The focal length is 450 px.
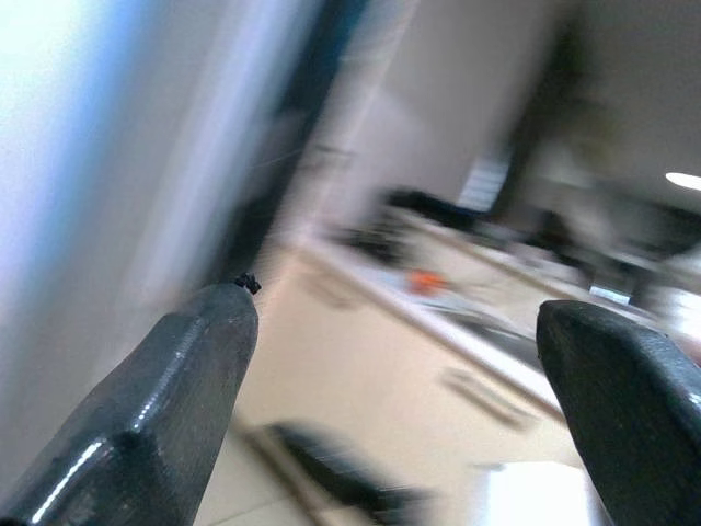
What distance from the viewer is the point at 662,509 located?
6.6cm

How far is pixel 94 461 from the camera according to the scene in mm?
55

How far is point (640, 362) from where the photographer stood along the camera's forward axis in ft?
0.225

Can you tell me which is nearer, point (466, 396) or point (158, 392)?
point (158, 392)

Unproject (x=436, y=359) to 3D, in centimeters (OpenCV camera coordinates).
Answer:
(17.6, 19.7, 90.5)

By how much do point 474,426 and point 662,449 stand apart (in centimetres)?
86.5

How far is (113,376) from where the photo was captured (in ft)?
0.212

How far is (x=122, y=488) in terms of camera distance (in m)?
0.057

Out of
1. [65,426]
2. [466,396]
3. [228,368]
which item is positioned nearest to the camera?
[65,426]

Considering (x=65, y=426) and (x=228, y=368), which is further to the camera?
(x=228, y=368)

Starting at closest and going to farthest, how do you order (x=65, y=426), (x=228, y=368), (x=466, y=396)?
1. (x=65, y=426)
2. (x=228, y=368)
3. (x=466, y=396)

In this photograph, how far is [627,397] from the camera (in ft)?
0.230

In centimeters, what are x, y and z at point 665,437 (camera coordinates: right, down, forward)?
(4.5, 2.5, 6.3)

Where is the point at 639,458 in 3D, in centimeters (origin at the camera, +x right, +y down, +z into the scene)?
(4.4, 3.0, 6.8)

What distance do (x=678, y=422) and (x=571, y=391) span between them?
0.026m

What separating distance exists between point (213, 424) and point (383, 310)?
884mm

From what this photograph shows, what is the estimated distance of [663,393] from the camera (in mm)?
63

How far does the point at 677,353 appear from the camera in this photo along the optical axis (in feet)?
0.233

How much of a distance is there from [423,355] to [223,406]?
86.5 cm

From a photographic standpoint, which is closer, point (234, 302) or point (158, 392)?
point (158, 392)

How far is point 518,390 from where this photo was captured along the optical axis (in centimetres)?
85.4

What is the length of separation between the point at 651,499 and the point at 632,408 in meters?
0.013

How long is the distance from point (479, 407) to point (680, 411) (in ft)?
2.847
